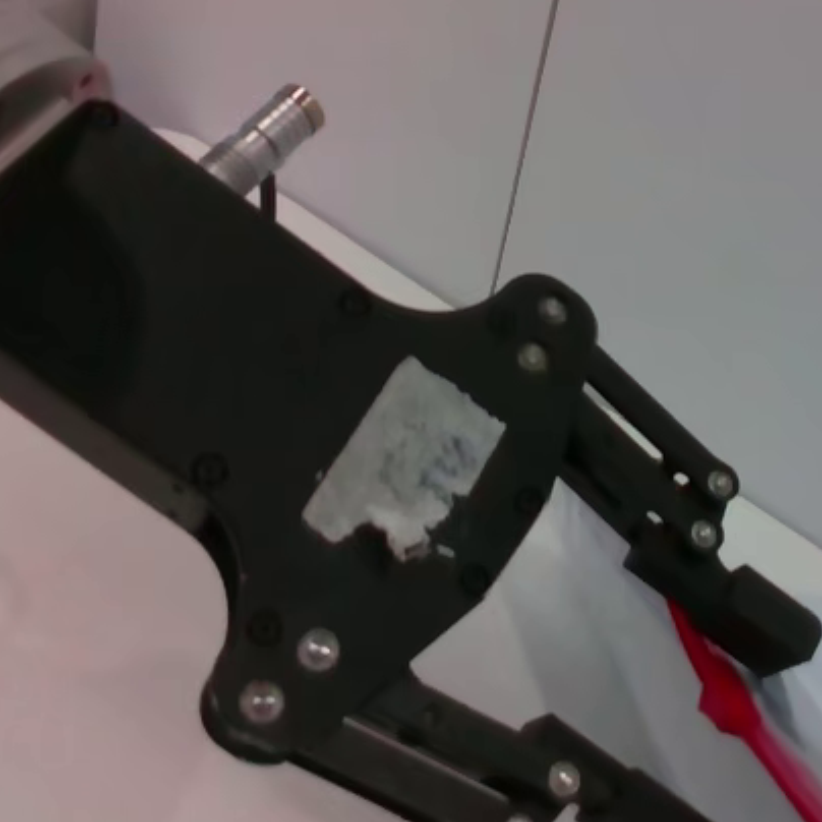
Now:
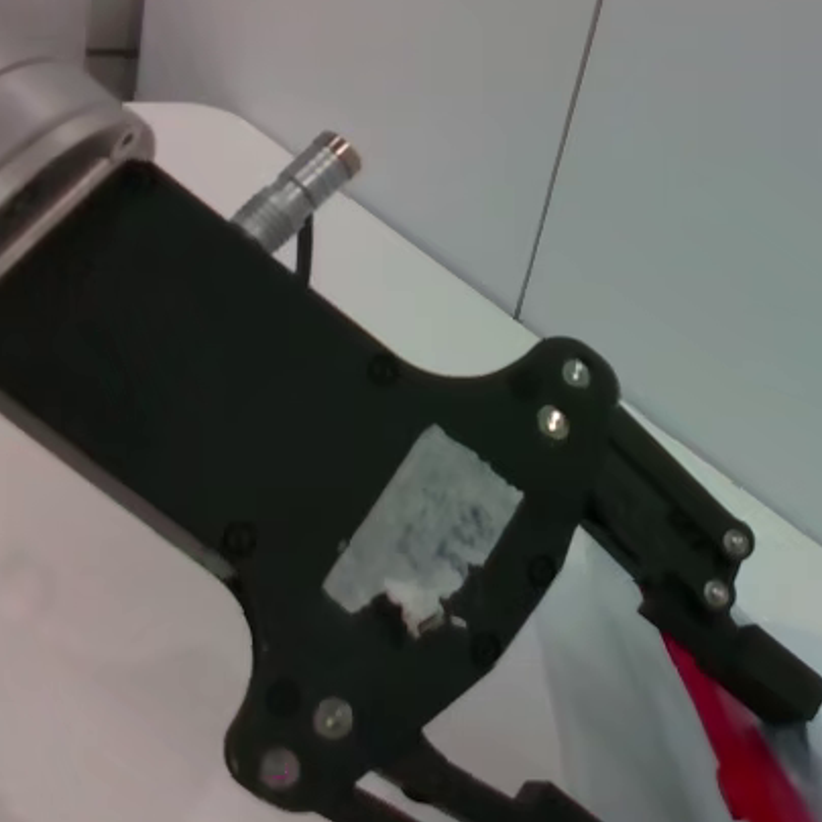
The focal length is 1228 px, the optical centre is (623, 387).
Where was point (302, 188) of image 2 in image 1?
[266, 138]
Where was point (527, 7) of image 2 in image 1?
[484, 2]
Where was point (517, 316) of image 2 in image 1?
hidden
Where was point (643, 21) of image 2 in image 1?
[601, 8]
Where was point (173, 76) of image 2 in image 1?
[128, 99]
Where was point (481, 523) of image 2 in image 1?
[463, 454]
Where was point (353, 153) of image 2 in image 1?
[317, 106]
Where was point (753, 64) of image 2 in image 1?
[714, 43]
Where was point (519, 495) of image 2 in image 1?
[502, 426]
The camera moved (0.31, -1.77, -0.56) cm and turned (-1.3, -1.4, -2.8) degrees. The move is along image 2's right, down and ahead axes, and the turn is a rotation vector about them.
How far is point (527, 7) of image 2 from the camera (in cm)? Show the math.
Match in image 1: (484, 2)
Lens distortion: small
Without the rotation = (484, 2) rotated by (1.3, 1.4, 2.8) degrees = (533, -34)
Disparity in y = -34 - 7 = -41 px
Pixels from centre = -34 - 387 = -421 px
Depth = (focal length * move down - pixels from centre * move ahead) / disparity = (1228 * (-1.77) - (-421) * (-0.56)) / (-41) = (-2173.56 - 235.76) / (-41) = -2409.32 / (-41) = 58.8 cm
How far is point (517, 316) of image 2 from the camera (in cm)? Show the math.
Match in image 1: hidden, so can't triangulate
Estimated depth: about 63.8 cm
